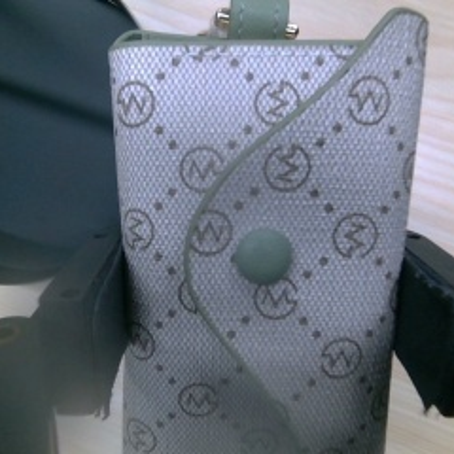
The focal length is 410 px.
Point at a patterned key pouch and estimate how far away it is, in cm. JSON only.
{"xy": [267, 123], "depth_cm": 7.2}
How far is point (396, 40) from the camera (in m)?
0.068
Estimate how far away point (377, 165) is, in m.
0.073
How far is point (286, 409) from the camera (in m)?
0.083
